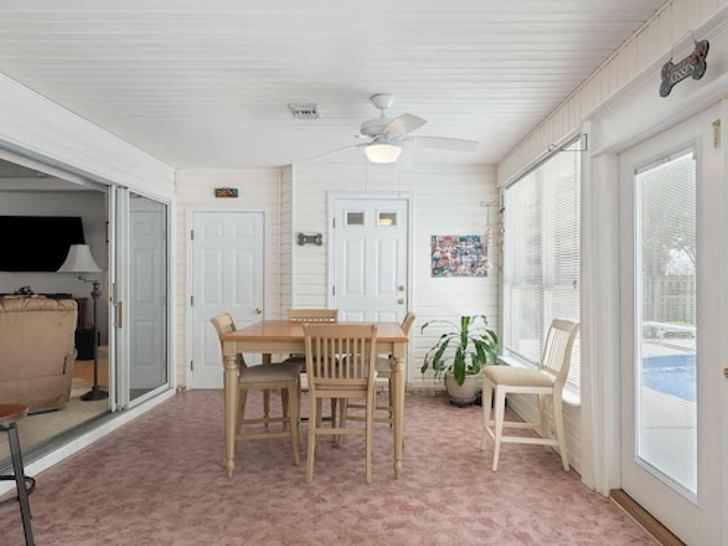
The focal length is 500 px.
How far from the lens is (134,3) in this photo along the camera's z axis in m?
2.32

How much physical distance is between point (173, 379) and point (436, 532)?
3.91m

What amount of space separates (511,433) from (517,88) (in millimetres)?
2658

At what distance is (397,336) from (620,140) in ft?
5.56

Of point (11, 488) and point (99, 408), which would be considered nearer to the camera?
point (11, 488)

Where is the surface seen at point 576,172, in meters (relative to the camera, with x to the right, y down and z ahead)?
(1.46, -0.69, 3.38)

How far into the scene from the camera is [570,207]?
137 inches

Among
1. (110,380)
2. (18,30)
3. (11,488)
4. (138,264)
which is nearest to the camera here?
(18,30)

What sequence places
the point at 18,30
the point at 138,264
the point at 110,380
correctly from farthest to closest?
the point at 138,264 > the point at 110,380 > the point at 18,30

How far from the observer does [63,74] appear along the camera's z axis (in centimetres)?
310

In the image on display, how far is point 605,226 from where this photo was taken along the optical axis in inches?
110

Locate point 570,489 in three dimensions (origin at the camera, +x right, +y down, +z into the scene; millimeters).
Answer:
(1236, 1297, 2896)

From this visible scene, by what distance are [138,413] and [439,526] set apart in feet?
10.7

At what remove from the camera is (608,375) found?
2.77 m

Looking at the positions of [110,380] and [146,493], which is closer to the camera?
[146,493]

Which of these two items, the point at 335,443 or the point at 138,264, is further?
the point at 138,264

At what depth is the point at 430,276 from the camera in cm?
541

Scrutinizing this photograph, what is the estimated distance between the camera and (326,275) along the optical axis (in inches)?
212

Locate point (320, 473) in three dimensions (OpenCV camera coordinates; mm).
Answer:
(-278, 1298, 3189)

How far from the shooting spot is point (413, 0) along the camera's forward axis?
226 cm

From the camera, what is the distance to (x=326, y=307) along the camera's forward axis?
5392mm

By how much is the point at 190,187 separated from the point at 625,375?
15.4 ft

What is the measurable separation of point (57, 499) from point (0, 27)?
2528mm
